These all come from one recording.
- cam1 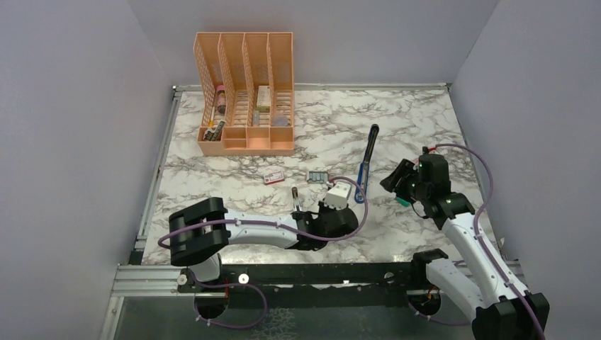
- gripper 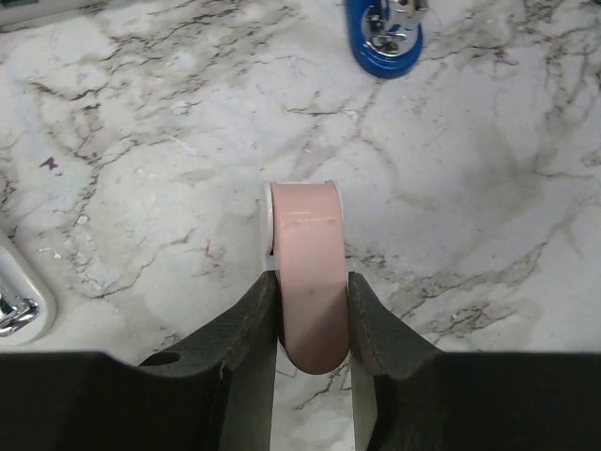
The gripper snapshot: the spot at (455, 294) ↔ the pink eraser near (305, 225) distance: 4.4 in
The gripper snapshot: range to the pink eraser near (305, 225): 5.3 in
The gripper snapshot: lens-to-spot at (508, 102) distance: 8.4 in
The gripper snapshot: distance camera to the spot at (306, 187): 5.6 in
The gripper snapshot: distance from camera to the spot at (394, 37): 7.7 in
